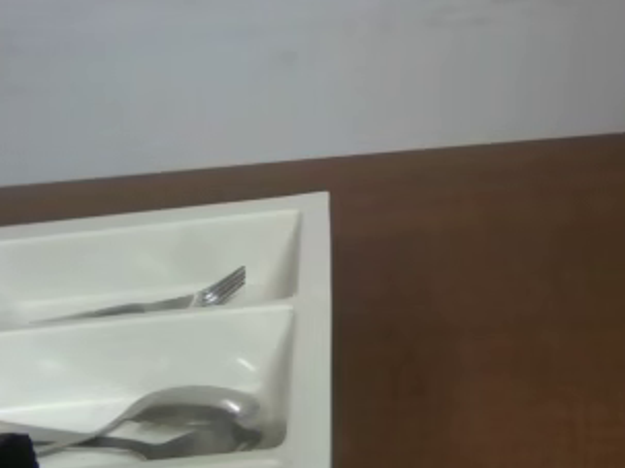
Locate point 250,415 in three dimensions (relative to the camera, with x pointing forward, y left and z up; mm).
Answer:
(347, 31, -93)

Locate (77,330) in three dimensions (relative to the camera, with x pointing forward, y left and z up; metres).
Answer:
(0.364, 0.124, -0.051)

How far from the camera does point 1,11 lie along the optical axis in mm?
589

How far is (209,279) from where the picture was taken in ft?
1.506

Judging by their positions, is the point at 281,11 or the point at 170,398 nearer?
the point at 170,398

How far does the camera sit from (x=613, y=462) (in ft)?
0.953

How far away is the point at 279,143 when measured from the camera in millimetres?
637

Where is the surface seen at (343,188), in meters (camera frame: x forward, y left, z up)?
(0.568, -0.027, 0.039)

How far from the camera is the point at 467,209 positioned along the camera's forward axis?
1.665ft

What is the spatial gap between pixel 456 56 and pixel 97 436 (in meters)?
0.420

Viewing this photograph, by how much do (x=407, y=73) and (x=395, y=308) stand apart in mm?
262

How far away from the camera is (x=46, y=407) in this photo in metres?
0.378

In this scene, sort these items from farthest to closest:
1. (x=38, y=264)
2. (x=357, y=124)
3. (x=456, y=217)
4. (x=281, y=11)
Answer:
(x=357, y=124) → (x=281, y=11) → (x=456, y=217) → (x=38, y=264)

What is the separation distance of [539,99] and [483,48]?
7.2 centimetres

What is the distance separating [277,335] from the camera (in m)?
0.351

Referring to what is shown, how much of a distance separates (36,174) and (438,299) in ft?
1.454

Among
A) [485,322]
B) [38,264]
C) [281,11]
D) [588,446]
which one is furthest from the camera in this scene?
[281,11]

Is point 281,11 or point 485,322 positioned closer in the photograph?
point 485,322

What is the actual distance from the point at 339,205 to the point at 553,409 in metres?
0.264

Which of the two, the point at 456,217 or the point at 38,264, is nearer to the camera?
the point at 38,264

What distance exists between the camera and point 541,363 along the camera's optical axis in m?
0.351

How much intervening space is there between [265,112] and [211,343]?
0.313m

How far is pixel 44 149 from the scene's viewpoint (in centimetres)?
65.5
